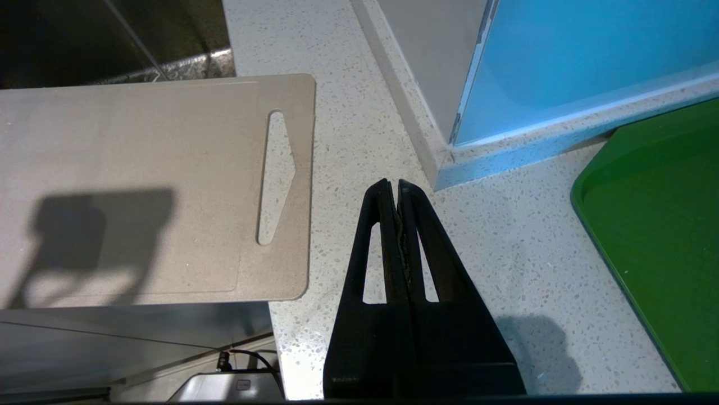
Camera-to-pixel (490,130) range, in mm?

309 mm

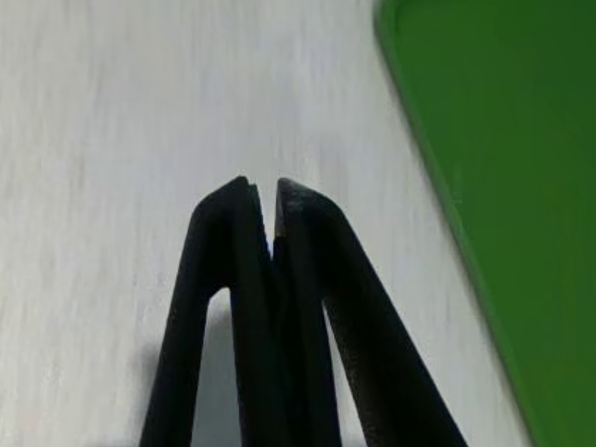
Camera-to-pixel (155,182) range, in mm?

343 mm

